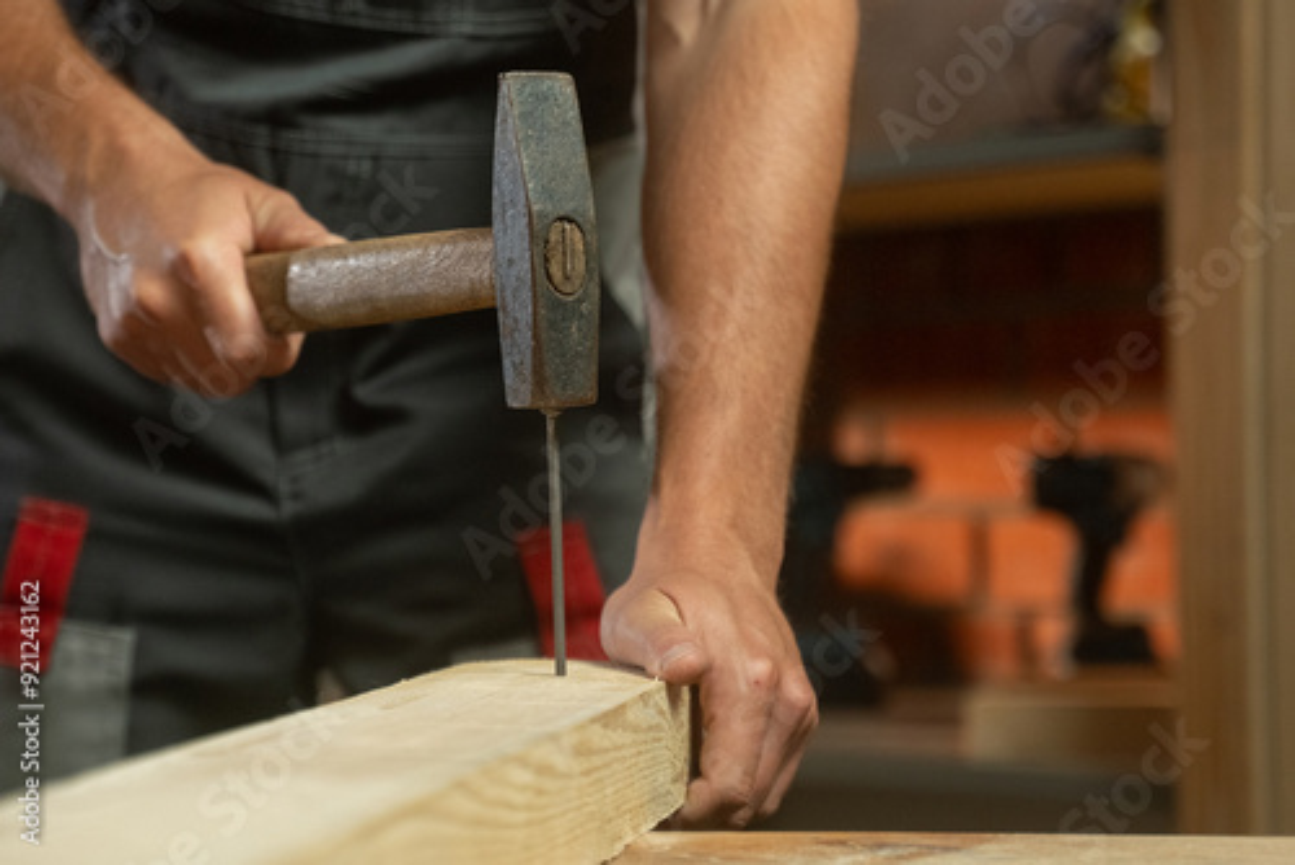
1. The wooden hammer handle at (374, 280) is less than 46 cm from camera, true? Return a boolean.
False
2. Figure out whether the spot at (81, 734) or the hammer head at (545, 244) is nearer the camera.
The hammer head at (545, 244).
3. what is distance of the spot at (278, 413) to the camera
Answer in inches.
36 in.
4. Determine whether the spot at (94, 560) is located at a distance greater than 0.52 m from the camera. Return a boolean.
True
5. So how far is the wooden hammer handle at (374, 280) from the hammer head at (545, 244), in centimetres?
9 cm.
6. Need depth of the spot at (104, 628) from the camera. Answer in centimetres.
91 cm.
